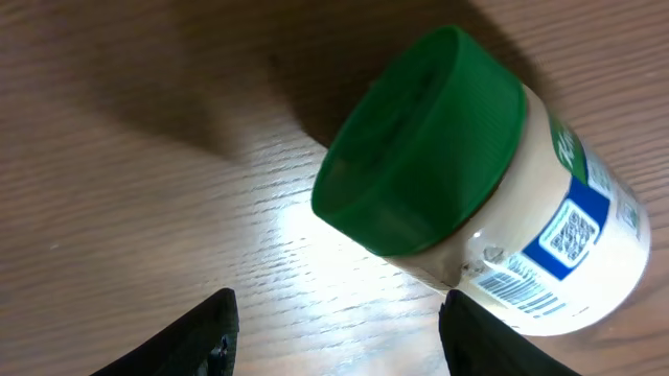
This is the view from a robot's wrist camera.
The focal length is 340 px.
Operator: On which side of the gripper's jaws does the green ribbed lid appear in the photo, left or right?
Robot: Right
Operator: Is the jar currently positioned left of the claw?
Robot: No
